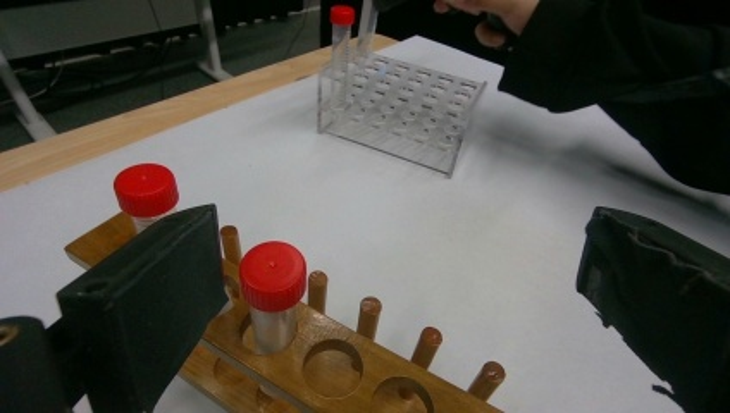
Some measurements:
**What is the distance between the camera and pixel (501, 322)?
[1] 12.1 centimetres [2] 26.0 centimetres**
2

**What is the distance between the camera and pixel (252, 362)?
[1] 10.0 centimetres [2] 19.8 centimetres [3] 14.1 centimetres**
3

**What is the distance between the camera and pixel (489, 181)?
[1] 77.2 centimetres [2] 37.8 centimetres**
2

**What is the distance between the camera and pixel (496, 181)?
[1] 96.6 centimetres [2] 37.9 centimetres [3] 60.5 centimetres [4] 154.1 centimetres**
2

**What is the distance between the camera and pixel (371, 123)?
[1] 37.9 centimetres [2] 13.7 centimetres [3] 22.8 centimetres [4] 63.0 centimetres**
1

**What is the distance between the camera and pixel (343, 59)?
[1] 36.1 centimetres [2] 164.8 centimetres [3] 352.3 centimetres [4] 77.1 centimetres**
1

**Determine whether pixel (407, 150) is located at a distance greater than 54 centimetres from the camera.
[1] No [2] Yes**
1

